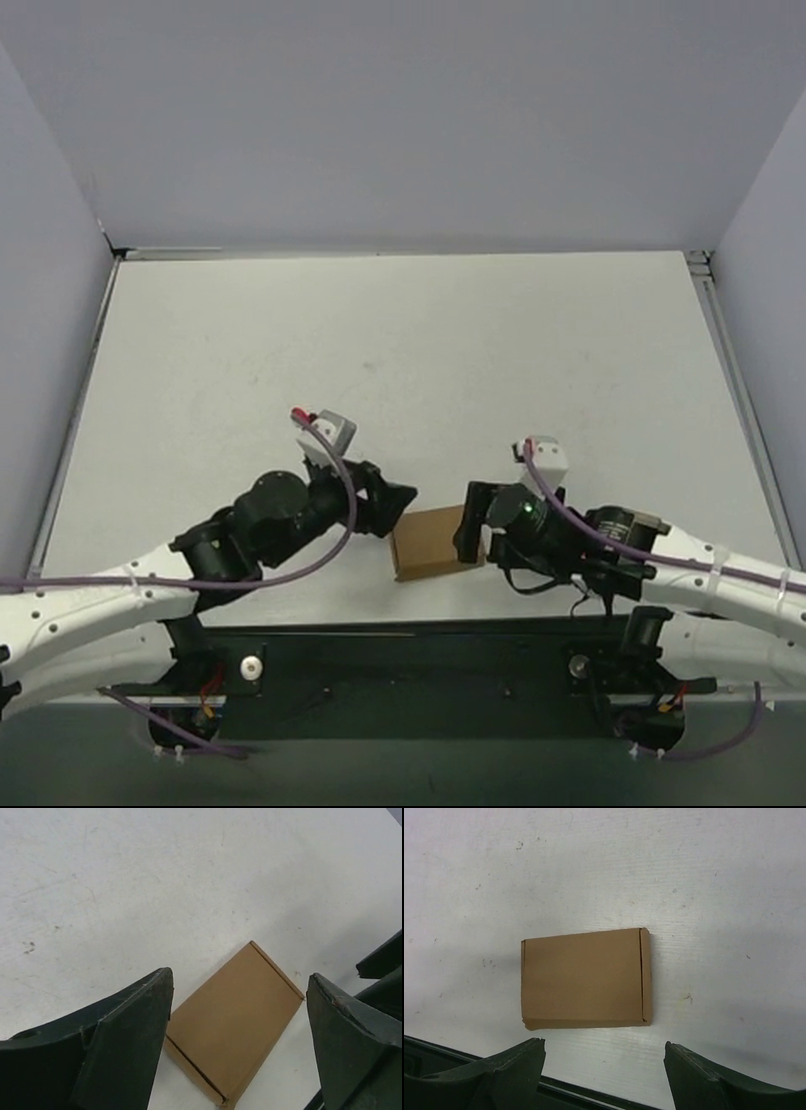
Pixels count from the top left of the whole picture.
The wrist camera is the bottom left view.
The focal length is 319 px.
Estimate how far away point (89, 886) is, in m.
0.31
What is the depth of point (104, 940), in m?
0.29
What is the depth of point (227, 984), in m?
0.31
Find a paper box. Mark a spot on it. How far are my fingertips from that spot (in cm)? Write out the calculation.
Where the fingertips would meet: pixel (238, 978), depth ≈ 14.9 cm
Paper box: pixel (236, 1023), depth ≈ 29.4 cm
Ahead = object depth − fingertip depth = 29.4 − 14.9 = 14.5 cm
Right of the fingertips ≈ -0.7 cm
Down from the fingertips ≈ 5.8 cm
Straight-line distance = √(ahead² + right² + down²) = √(14.5² + (-0.7)² + 5.8²) = 15.6 cm
